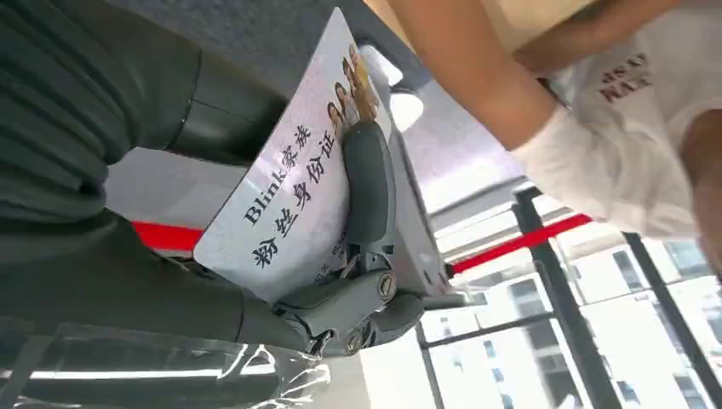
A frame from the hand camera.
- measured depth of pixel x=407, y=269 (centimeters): 111.5
